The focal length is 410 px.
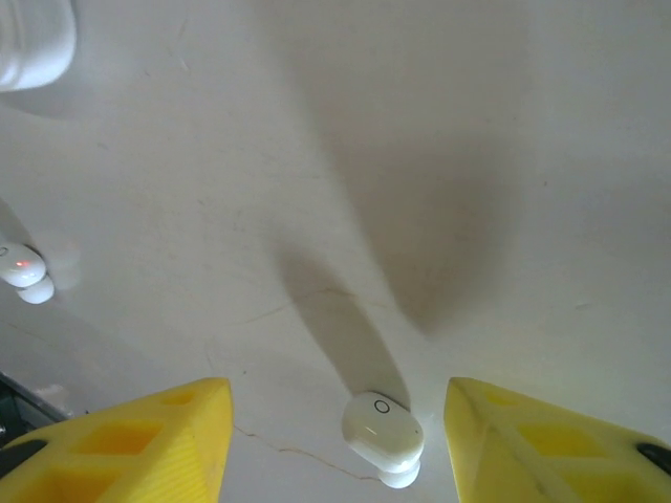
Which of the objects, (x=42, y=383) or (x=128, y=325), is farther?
(x=42, y=383)

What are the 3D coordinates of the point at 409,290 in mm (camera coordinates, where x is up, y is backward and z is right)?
(-9, -94, 17)

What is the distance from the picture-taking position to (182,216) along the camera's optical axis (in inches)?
4.70

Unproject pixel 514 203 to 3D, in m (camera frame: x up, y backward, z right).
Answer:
(0.009, -0.076, 0.033)

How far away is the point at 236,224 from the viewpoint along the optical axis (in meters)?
0.111

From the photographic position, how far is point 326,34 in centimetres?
7.9

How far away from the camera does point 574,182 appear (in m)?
0.070

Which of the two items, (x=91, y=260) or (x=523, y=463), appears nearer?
(x=523, y=463)

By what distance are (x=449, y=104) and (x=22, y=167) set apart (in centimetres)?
15.5

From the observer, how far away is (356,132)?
0.084m

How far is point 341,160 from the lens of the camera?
8.9 centimetres

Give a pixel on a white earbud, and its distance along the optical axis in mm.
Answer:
[383,430], 105 mm

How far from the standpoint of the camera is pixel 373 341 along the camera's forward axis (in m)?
0.104

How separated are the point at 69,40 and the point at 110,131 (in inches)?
0.96

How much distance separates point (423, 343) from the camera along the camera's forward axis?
98 mm

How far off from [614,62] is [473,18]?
2.2 cm

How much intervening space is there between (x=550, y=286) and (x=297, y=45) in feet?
0.226

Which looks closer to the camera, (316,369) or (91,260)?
(316,369)
